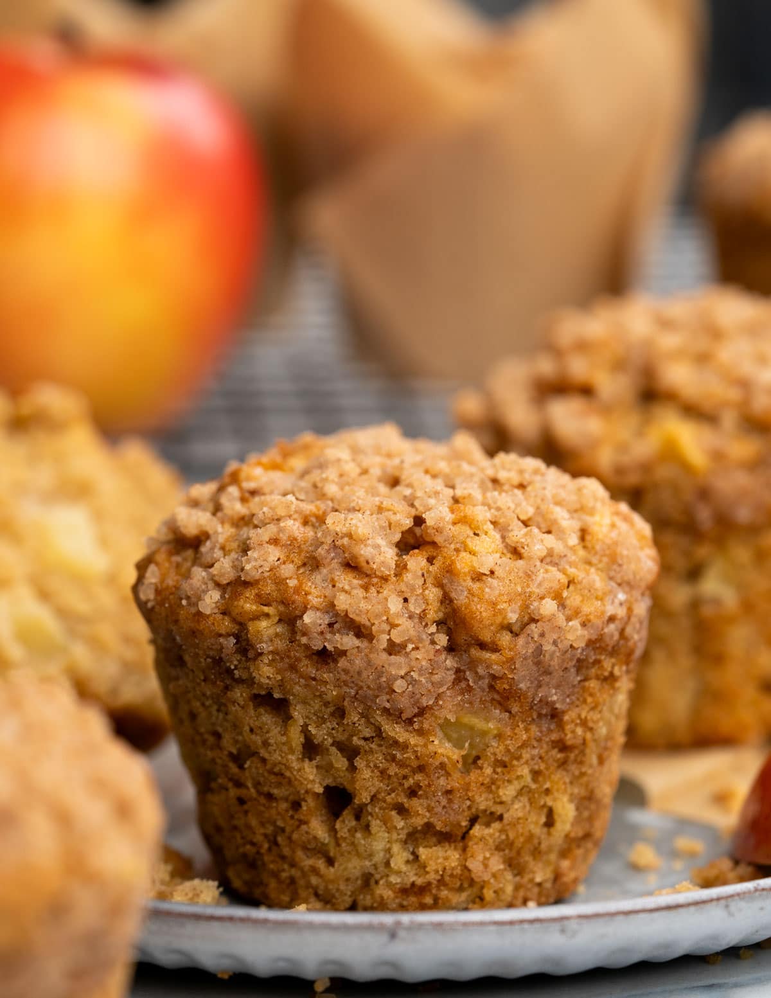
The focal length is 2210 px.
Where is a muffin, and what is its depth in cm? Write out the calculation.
Pixel: (399, 669)
Opposite edges: (151, 553), (615, 772)
Size in pixels = sqrt((615 - 151)^2 + (772 - 553)^2) = 513 px
Actual size ≈ 7.1 cm
Distance = focal length * actual size / size in pixels = 2210 * 7.1 / 513 = 30.6 cm
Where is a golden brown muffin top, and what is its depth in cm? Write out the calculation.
Pixel: (395, 565)
Opposite edges: (144, 565), (655, 565)
Size in pixels = 655 - 144 = 511 px
Actual size ≈ 7.1 cm
Distance = focal length * actual size / size in pixels = 2210 * 7.1 / 511 = 30.7 cm
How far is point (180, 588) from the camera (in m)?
0.309
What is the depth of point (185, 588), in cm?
30.8
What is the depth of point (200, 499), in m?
0.326
